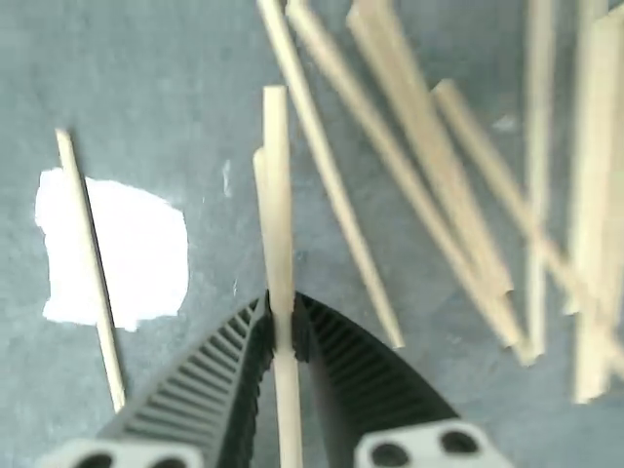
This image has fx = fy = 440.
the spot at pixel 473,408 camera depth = 24 cm
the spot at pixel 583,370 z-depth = 24 cm
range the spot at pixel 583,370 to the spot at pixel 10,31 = 31 cm
